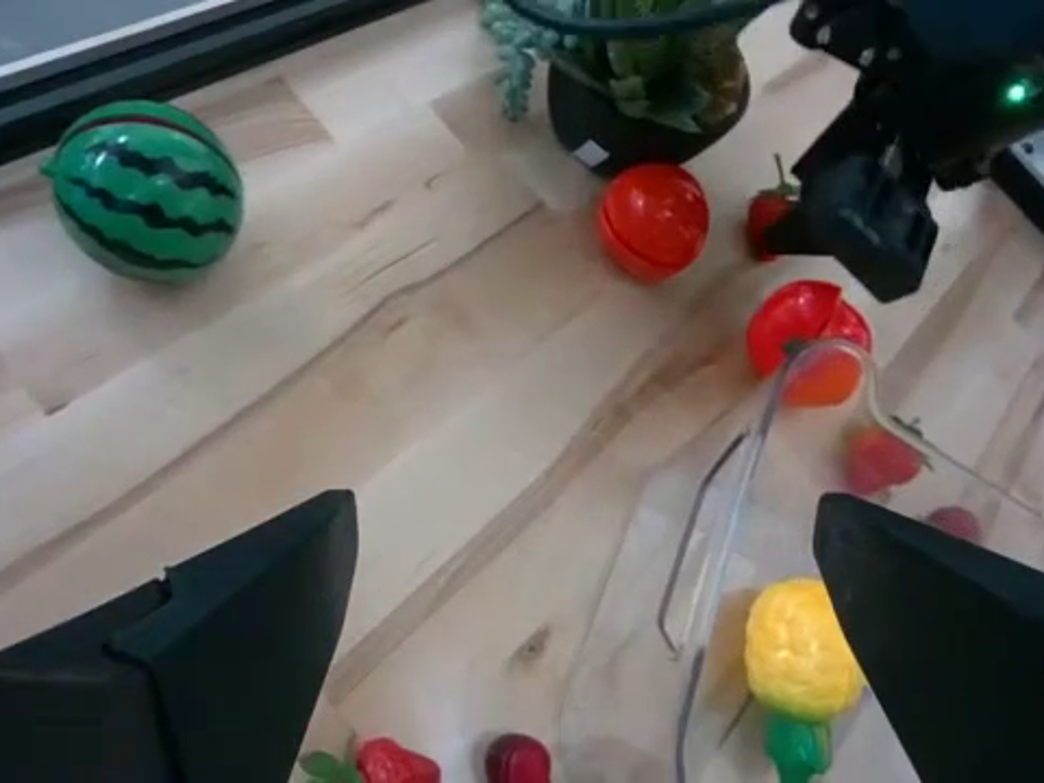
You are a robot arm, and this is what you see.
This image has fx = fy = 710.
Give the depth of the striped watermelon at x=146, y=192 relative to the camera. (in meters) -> approx. 0.23 meters
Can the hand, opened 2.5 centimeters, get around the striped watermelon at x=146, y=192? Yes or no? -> no
